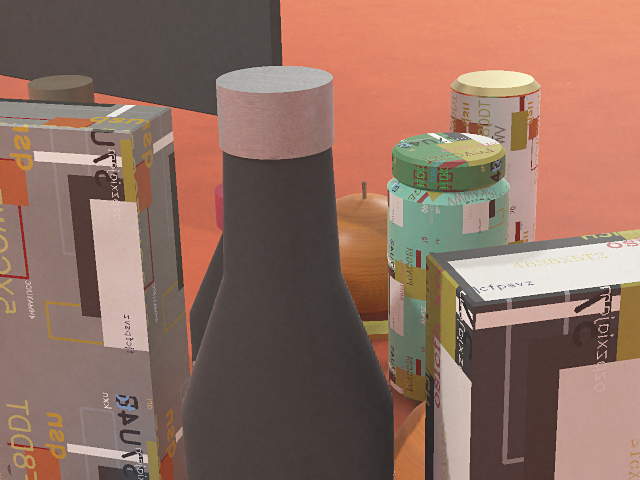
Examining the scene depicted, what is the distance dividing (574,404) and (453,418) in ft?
0.10

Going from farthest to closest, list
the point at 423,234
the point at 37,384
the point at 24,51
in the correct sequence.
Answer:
the point at 24,51
the point at 423,234
the point at 37,384

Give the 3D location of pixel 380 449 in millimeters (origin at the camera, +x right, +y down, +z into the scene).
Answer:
(16, 57, 331)

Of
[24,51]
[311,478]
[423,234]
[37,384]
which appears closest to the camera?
[311,478]

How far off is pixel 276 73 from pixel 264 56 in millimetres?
281

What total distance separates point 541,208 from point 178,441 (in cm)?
43.6

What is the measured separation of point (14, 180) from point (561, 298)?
0.28 meters

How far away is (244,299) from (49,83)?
28.2 cm

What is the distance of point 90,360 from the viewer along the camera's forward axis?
1.720 feet

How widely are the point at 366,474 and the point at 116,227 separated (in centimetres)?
20.6

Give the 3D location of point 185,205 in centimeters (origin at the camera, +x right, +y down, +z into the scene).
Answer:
(-10.3, -2.6, 93.3)

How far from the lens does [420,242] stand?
58.7cm

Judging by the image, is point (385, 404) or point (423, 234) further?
point (423, 234)

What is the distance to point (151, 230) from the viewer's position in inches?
19.93

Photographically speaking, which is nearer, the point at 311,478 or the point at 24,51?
the point at 311,478

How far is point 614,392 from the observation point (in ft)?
1.05

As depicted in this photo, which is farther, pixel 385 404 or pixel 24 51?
pixel 24 51

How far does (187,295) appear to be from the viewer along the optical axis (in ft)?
2.52

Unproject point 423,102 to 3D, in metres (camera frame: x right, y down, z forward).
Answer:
(0.103, -0.137, 1.211)

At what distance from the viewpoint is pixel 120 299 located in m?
0.51

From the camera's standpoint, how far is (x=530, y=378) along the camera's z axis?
1.022 ft

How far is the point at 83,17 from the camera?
2.186ft

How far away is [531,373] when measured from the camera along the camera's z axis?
0.31m
